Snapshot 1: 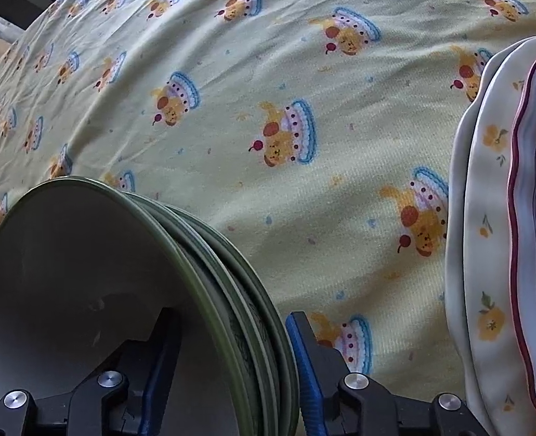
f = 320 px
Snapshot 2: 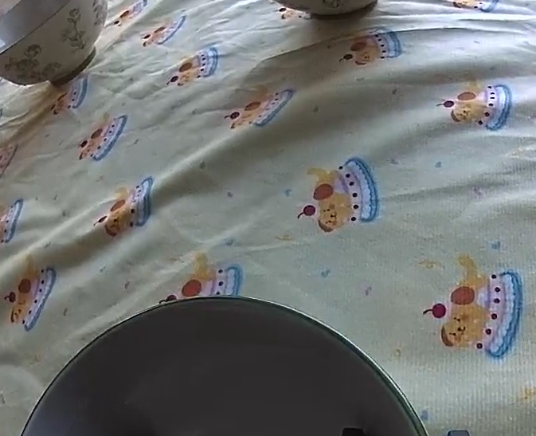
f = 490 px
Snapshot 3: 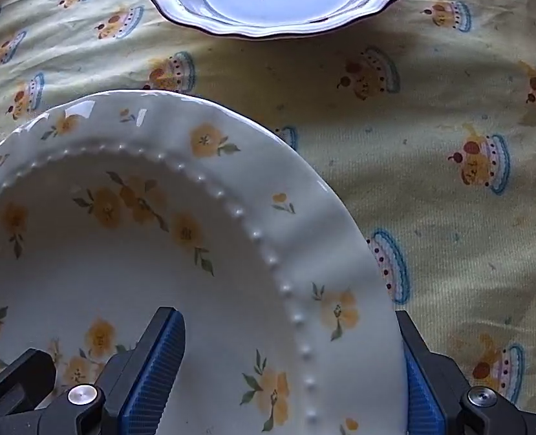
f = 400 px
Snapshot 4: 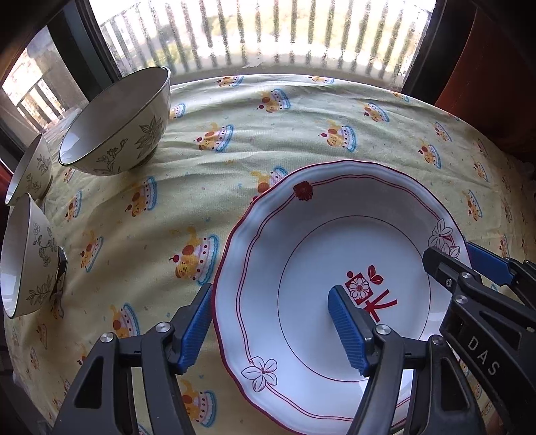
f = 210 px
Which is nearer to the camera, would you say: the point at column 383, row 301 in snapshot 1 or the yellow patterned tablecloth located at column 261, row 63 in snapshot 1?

point at column 383, row 301 in snapshot 1

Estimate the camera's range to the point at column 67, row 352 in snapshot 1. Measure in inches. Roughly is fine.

4

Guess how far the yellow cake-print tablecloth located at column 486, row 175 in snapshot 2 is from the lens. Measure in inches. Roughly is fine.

8

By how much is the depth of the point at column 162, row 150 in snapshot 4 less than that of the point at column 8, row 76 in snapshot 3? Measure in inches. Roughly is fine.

3

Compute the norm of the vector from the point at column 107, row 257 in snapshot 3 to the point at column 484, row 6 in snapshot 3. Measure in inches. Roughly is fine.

11

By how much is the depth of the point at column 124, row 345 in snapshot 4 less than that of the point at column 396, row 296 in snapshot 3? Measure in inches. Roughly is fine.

4

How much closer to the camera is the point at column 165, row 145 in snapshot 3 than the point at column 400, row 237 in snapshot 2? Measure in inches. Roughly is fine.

3

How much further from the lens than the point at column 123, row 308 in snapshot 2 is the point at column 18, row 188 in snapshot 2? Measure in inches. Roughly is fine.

4

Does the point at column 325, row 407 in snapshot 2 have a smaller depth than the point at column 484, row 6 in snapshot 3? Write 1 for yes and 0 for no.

1

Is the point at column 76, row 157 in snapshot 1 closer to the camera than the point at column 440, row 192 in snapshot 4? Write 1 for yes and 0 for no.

0

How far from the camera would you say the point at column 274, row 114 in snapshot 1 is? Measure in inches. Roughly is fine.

7

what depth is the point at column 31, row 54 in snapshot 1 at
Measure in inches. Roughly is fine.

11

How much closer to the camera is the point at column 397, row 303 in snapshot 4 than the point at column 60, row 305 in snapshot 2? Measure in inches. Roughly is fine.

5

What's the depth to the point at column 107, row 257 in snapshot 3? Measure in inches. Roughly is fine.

5

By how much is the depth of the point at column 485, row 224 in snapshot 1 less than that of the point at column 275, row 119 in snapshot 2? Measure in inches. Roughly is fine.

6

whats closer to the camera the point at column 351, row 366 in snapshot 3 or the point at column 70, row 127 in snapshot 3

point at column 351, row 366 in snapshot 3

